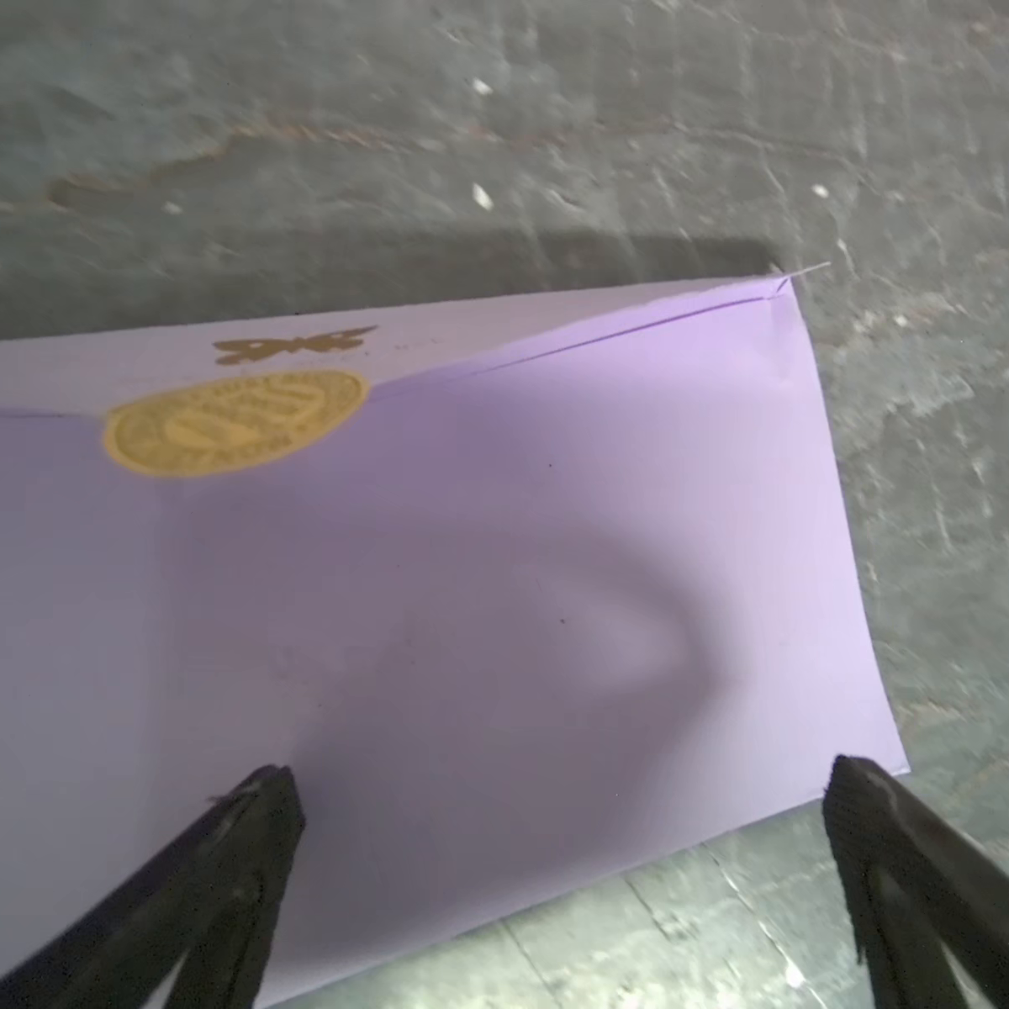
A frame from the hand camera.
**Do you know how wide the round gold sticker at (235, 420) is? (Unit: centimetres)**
1.5 centimetres

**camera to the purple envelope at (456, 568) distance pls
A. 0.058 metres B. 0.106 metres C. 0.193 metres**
B

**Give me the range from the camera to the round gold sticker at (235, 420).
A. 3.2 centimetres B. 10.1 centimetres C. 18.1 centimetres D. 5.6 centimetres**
B

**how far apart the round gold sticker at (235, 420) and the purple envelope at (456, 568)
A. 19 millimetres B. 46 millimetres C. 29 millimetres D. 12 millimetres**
B

